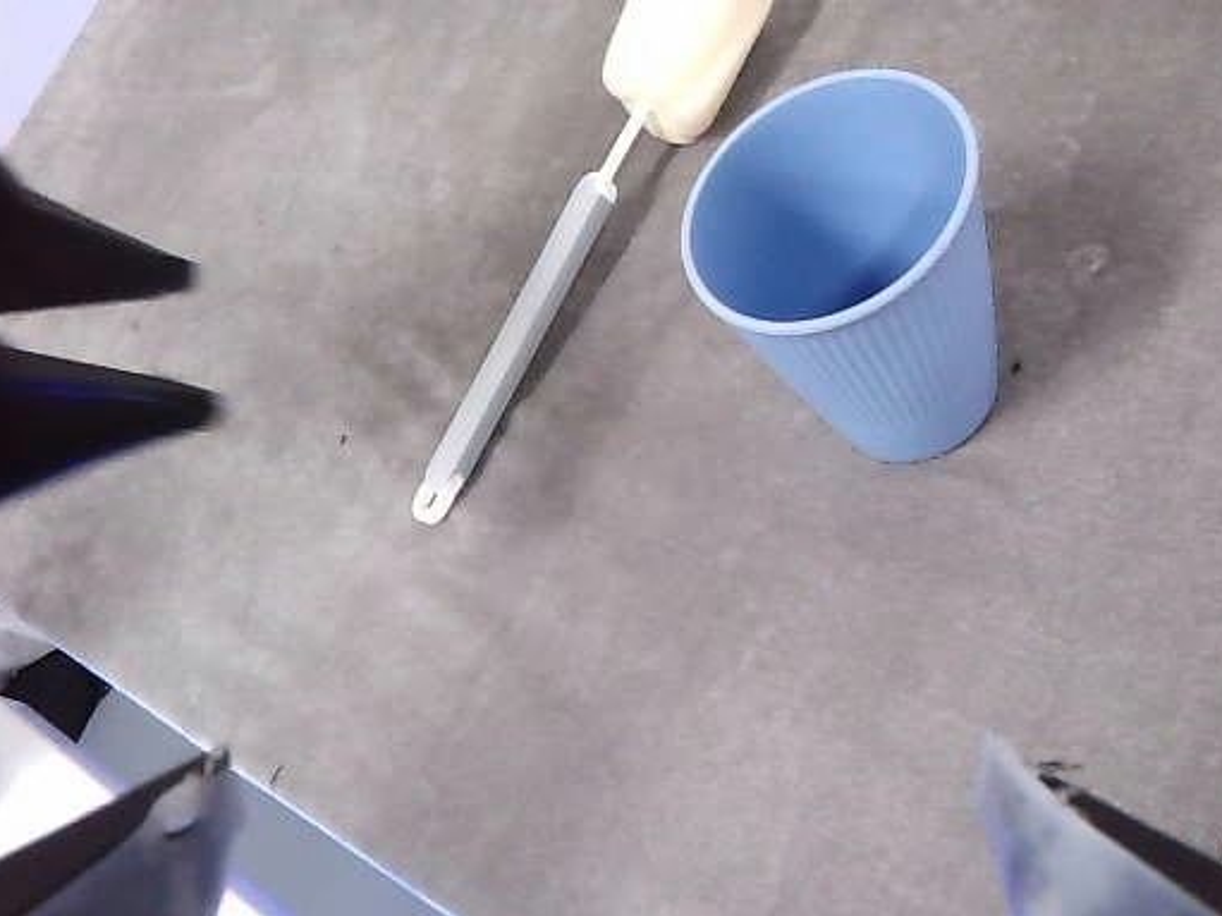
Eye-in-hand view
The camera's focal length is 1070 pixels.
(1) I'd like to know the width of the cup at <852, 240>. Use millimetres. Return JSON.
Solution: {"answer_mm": 80}
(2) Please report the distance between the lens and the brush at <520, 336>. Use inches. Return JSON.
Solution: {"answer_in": 18.4}
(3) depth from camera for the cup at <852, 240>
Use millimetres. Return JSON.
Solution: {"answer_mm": 355}
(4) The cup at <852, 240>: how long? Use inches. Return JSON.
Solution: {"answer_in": 4.6}
